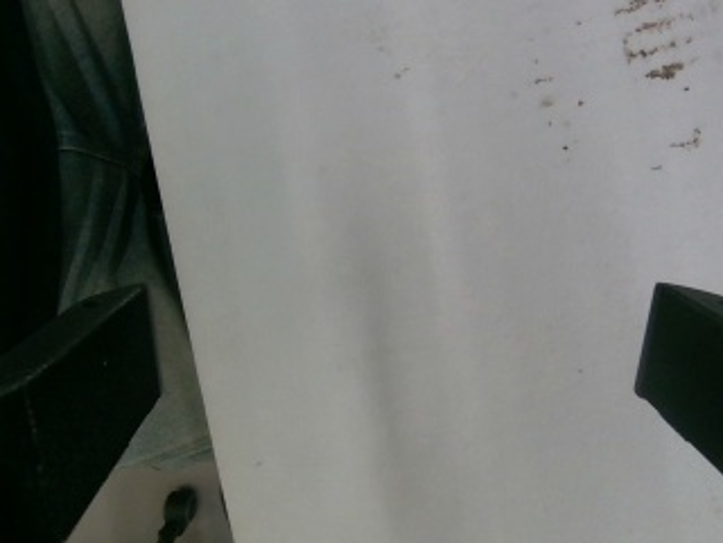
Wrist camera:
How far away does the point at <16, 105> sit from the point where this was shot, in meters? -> The camera is 0.308 m from the point at <16, 105>.
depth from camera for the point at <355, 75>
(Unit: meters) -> About 0.224 m from the camera.
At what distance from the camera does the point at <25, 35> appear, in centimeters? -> The depth is 32.2 cm.
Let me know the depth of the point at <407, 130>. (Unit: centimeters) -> About 22.3 cm.
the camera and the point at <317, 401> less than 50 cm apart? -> yes
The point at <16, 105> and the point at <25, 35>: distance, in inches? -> 2.1 in or so.
